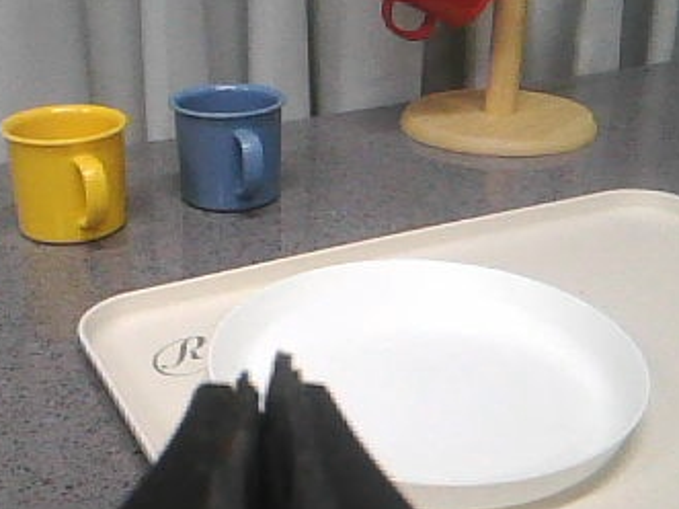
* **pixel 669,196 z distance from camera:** 64 cm
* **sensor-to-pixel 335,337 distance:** 49 cm
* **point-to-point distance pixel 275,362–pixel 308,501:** 4 cm
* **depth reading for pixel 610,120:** 84 cm
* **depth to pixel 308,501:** 9 cm
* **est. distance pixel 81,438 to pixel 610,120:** 57 cm
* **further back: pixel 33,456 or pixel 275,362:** Pixel 33,456
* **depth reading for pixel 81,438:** 42 cm
